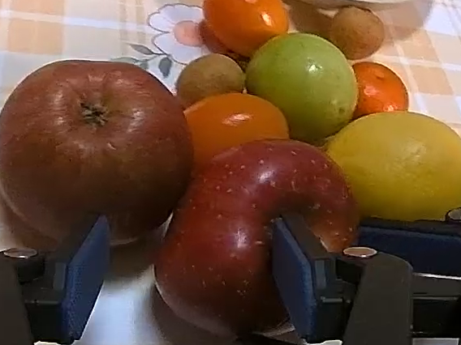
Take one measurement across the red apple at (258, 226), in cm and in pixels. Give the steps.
Actual span: about 6.2 cm
Edge pixels: (181, 317), (322, 153)
Span in pixels = sqrt((322 - 181)^2 + (317 - 153)^2) = 216 px
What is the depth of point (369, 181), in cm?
21.3
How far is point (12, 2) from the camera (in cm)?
27.0
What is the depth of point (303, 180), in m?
0.17
